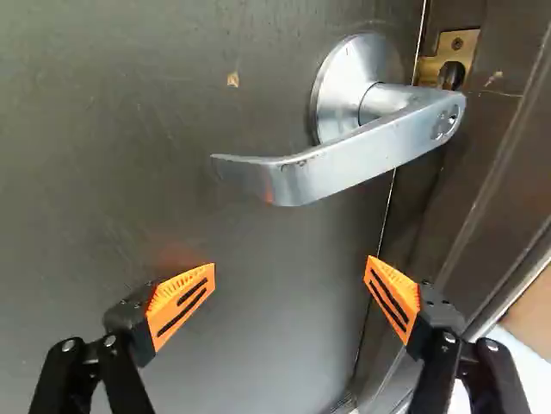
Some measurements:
Please tell me the depth of pixel (250, 111) as seen from the camera.
(a) 0.143 m
(b) 0.081 m
(c) 0.026 m
(d) 0.046 m
a
Assess if pixel (169, 185) is at a larger distance from the camera than pixel (485, 366).
(a) No
(b) Yes
b
camera to pixel (474, 287) distance pls
(a) 0.195 m
(b) 0.346 m
(c) 0.062 m
(d) 0.110 m
a
From where this photo was taken, how far away is pixel (510, 183)?
(a) 0.143 m
(b) 0.042 m
(c) 0.077 m
a
depth from camera for pixel (63, 375)
(a) 0.157 m
(b) 0.081 m
b
What is the depth value of pixel (506, 368)?
(a) 0.259 m
(b) 0.447 m
(c) 0.150 m
(d) 0.087 m
d
